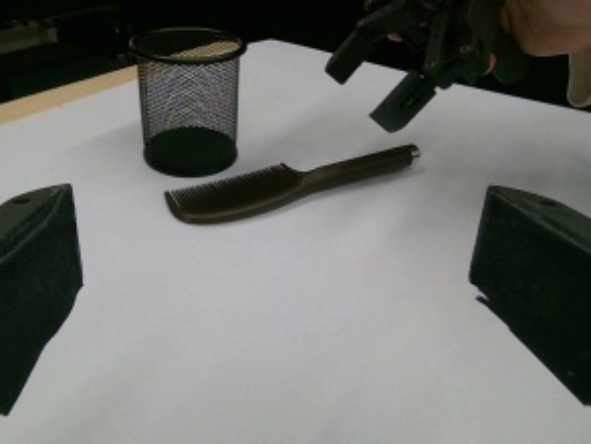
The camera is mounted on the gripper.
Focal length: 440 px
[INFO] the cup located at (180, 154) width (real): 8 cm
[INFO] the cup located at (180, 154) measured length: 13 cm
[INFO] direct distance the comb located at (249, 194)–the cup located at (180, 154): 7 cm
[INFO] camera depth of the cup located at (180, 154): 35 cm
[INFO] distance camera to the comb located at (249, 194): 34 cm
